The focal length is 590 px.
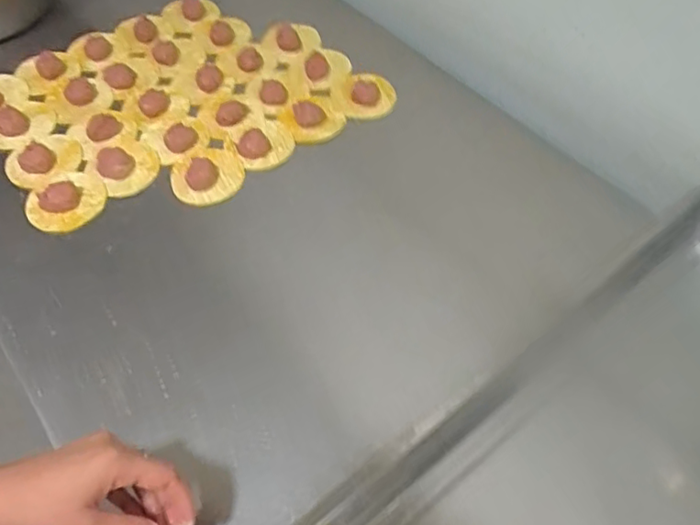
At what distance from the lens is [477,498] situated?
18.75 inches

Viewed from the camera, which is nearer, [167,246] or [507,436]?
[507,436]

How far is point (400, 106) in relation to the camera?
2.383ft

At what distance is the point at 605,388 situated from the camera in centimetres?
52.5

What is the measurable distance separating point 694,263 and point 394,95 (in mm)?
384

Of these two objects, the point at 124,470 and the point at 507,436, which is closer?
the point at 124,470

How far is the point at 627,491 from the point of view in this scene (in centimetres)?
49.3

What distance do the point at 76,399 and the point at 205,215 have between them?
9.38 inches

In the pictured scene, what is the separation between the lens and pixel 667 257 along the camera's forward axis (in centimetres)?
58.4

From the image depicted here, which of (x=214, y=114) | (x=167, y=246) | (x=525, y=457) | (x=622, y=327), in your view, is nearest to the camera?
(x=525, y=457)

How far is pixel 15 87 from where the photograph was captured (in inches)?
29.76

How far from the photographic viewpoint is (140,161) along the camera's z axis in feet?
2.251

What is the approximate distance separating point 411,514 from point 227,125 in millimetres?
492

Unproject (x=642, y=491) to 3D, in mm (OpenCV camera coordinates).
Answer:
(245, 192, 493)

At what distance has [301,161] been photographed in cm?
69.3

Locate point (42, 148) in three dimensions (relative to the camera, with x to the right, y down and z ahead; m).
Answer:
(-0.359, -0.134, 0.687)

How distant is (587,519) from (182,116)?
2.036ft

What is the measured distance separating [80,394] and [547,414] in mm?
411

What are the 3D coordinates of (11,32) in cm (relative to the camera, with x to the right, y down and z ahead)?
(-47.2, -32.0, 81.9)

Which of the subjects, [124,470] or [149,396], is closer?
[124,470]

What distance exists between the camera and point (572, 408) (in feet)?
1.683

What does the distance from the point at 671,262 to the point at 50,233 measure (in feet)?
2.127

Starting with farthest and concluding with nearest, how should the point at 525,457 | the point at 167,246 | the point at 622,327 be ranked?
the point at 167,246 > the point at 622,327 > the point at 525,457
